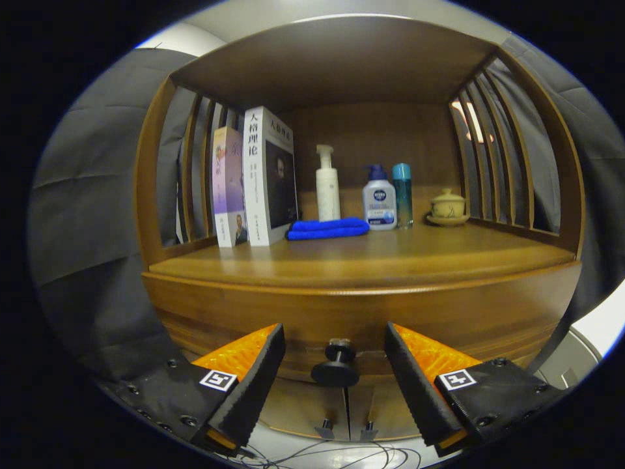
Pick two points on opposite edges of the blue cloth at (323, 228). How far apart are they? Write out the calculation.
Real size: about 13.3 cm
Opposite edges: (288, 231), (368, 226)
Size in the image = sqrt((368 - 288)^2 + (231 - 226)^2) = 80 px
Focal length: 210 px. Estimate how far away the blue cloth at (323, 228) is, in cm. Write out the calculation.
Distance from the camera = focal length * real size / size in the image = 210 * 13.3 / 80 = 34.9 cm
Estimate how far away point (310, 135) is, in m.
0.464
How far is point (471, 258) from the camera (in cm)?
18.2
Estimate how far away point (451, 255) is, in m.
0.199
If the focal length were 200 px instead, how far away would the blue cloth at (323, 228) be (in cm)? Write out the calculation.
Distance from the camera = focal length * real size / size in the image = 200 * 13.3 / 80 = 33.2 cm
